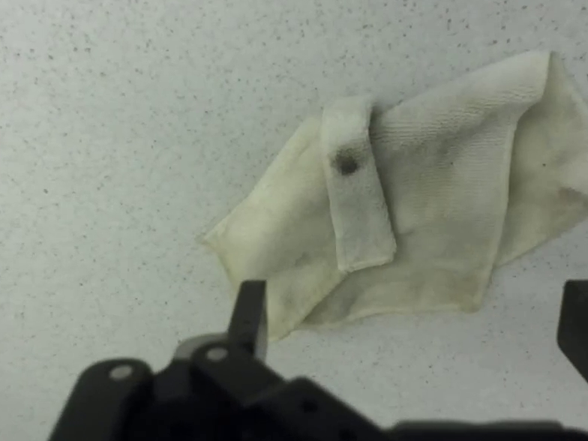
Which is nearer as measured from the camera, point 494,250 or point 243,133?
point 243,133

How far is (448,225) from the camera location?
320 millimetres

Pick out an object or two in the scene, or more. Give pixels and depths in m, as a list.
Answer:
- cloth (430, 198): 0.313 m

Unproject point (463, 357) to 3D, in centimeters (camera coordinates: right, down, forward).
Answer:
(11.7, 9.5, 37.8)

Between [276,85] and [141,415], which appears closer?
[141,415]

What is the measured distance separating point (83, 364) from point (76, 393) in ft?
1.066

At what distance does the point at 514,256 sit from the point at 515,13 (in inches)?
5.63

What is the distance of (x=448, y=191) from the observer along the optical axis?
30.9cm

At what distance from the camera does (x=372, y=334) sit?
1.222 feet

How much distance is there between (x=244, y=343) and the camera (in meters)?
0.126

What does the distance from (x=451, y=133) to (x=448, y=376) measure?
187 millimetres

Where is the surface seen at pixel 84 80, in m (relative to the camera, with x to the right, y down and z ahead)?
(-0.112, -0.075, 0.298)

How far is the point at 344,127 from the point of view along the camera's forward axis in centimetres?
29.4

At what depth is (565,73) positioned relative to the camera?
0.279 m

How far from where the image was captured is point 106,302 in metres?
0.370

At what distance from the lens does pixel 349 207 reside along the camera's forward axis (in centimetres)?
32.1

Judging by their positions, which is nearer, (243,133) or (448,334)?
(243,133)

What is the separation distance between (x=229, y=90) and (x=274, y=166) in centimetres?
4.9
